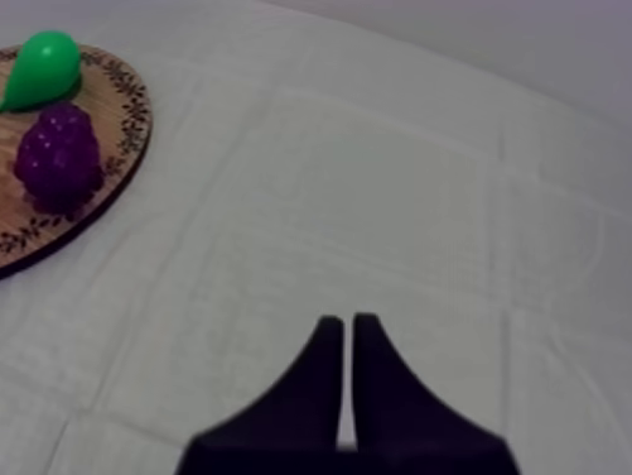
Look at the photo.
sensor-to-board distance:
29.5 centimeters
